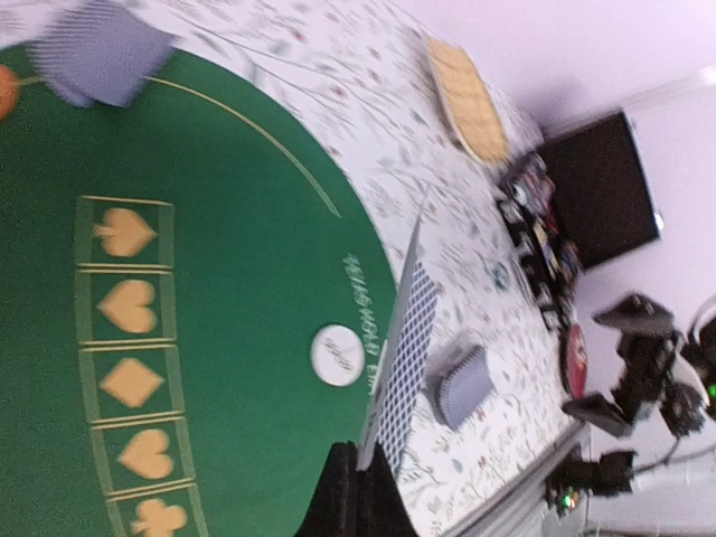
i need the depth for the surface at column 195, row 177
Somewhere near 0.241 meters.
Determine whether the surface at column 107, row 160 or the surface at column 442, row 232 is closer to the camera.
Should be the surface at column 107, row 160.
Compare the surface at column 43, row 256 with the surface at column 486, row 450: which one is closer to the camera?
The nearer one is the surface at column 43, row 256.
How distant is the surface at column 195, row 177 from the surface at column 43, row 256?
My estimate is 0.115 meters.
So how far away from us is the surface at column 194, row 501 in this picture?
Approximately 0.195 meters.
